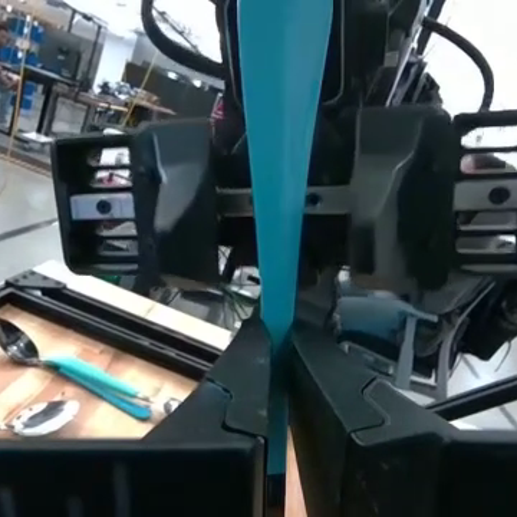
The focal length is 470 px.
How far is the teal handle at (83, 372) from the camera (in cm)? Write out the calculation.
Real span ≈ 10.1 cm
Endpoints: (51, 357), (134, 396)
Span in the image = sqrt((134 - 51)^2 + (396 - 357)^2) = 92 px
Depth = focal length * real span / span in the image = 470 * 10.1 / 92 = 51.6 cm
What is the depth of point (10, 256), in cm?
281.4
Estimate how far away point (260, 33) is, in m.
0.085
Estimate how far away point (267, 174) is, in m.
0.092
